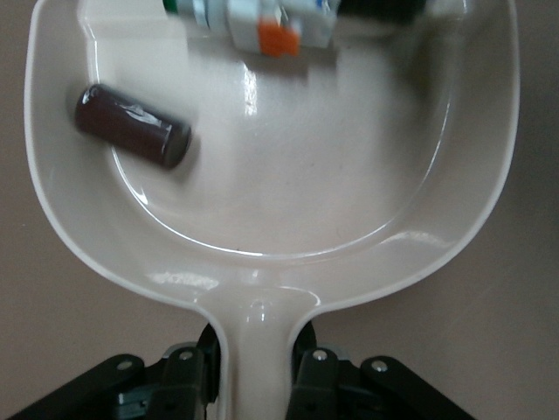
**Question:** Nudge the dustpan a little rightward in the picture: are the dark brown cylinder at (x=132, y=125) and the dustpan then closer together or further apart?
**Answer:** Further apart.

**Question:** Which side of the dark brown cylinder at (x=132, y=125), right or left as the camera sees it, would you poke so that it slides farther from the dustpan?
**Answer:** Right.

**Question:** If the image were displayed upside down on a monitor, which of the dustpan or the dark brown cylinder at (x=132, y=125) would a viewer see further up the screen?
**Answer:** The dustpan.

